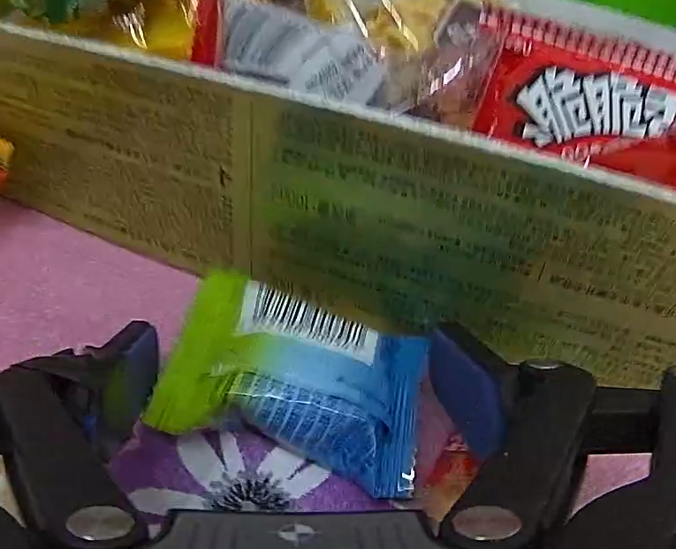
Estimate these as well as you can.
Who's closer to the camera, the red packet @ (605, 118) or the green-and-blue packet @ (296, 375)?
The green-and-blue packet.
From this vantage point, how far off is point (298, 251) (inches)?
6.7 in.
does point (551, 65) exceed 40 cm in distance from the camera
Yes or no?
No.
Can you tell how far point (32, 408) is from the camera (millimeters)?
81 mm.
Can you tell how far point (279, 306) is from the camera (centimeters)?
15.1 cm.
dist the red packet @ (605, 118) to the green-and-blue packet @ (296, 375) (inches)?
4.5 in.
